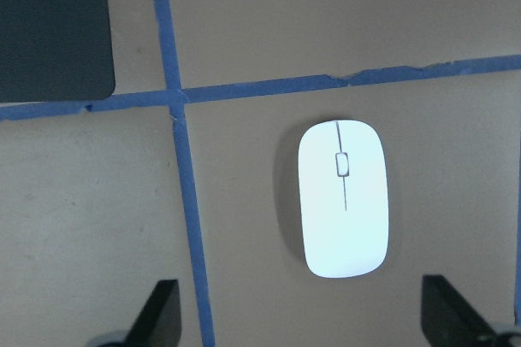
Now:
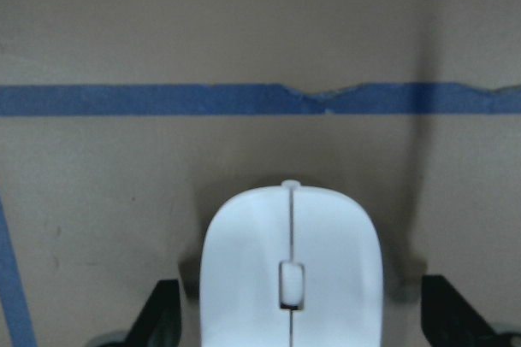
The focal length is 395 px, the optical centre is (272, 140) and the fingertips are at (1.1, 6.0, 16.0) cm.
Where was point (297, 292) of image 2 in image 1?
[345, 167]
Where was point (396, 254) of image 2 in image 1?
[387, 152]
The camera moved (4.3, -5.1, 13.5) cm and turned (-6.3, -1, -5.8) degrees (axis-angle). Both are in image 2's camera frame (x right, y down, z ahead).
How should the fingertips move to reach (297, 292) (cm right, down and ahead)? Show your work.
Match in image 1: (345, 167)
Lens distortion: small
Without the rotation = (345, 167) rotated by (6.3, 1, 5.8) degrees = (351, 131)
Shift in y = 131 - 292 = -161 px
Pixels from centre = 131 - 140 = -9 px
Depth = (focal length * move down - pixels from centre * move ahead) / shift = (395 * (-5.1) - (-9) * 13.5) / (-161) = (-2014.5 - (-121.5)) / (-161) = -1893 / (-161) = 11.8 cm
Right of the camera = (x - centre x) * depth / focal length = (297 - 272) * 11.8 / 395 = 0.7 cm
Down from the camera = (y - centre y) * depth / focal length = (292 - 140) * 11.8 / 395 = 4.5 cm
From the fingertips = (right, down, depth) - fingertips = (0.7, 4.5, 11.8) - (1.1, 6.0, 16.0) = (-0.4, -1.5, -4.2) cm
Would the fingertips close on that exact spot? no
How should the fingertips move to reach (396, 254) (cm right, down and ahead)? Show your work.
Match in image 1: (387, 152)
Lens distortion: small
Without the rotation = (387, 152) rotated by (6.3, 1, 5.8) degrees = (395, 121)
Shift in y = 121 - 254 = -133 px
Pixels from centre = 121 - 140 = -19 px
Depth = (focal length * move down - pixels from centre * move ahead) / shift = (395 * (-5.1) - (-19) * 13.5) / (-133) = (-2014.5 - (-256.5)) / (-133) = -1758 / (-133) = 13.2 cm
Right of the camera = (x - centre x) * depth / focal length = (396 - 272) * 13.2 / 395 = 4.1 cm
Down from the camera = (y - centre y) * depth / focal length = (254 - 140) * 13.2 / 395 = 3.8 cm
From the fingertips = (right, down, depth) - fingertips = (4.1, 3.8, 13.2) - (1.1, 6.0, 16.0) = (3.0, -2.2, -2.8) cm
Would the fingertips close on that exact spot? no
